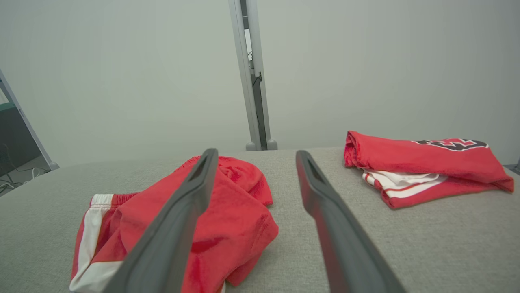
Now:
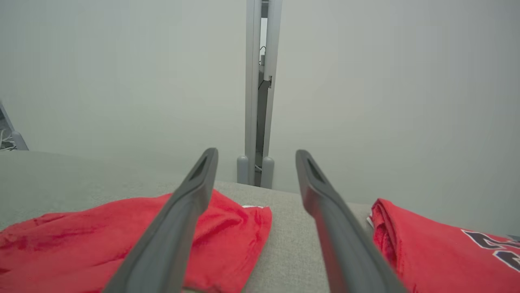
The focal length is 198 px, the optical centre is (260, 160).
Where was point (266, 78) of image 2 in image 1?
[257, 75]
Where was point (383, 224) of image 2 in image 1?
[351, 143]
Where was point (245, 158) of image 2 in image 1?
[252, 143]
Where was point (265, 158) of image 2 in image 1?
[269, 141]
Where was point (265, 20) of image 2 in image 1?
[247, 31]
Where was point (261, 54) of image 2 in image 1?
[249, 60]
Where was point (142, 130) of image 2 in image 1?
[163, 139]
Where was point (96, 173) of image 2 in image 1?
[147, 162]
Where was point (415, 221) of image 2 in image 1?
[375, 139]
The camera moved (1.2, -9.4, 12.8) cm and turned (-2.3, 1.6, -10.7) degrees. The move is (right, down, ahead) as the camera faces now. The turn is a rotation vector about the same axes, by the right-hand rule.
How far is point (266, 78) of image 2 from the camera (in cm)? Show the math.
Same point in image 1: (257, 75)
Lens distortion: small
Without the rotation = (257, 75) rotated by (2.3, -1.6, 10.7) degrees = (268, 66)
Shift in y = 66 - 78 = -12 px
Pixels from centre = 66 - 160 = -94 px
Depth = (focal length * move down - pixels from centre * move ahead) / shift = (198 * (-9.4) - (-94) * 12.8) / (-12) = (-1861.2 - (-1203.2)) / (-12) = -658 / (-12) = 54.8 cm
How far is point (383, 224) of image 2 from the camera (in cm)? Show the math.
Same point in image 1: (351, 143)
Lens distortion: small
Without the rotation = (351, 143) rotated by (2.3, -1.6, 10.7) degrees = (347, 152)
Shift in y = 152 - 224 = -72 px
Pixels from centre = 152 - 160 = -8 px
Depth = (focal length * move down - pixels from centre * move ahead) / shift = (198 * (-9.4) - (-8) * 12.8) / (-72) = (-1861.2 - (-102.4)) / (-72) = -1758.8 / (-72) = 24.4 cm
